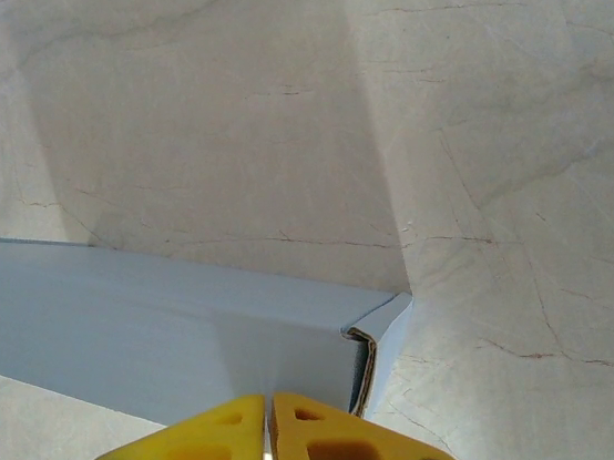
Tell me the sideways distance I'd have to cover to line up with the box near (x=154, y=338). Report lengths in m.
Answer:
0.028 m left
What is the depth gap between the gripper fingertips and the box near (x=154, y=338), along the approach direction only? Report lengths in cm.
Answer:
1.9 cm
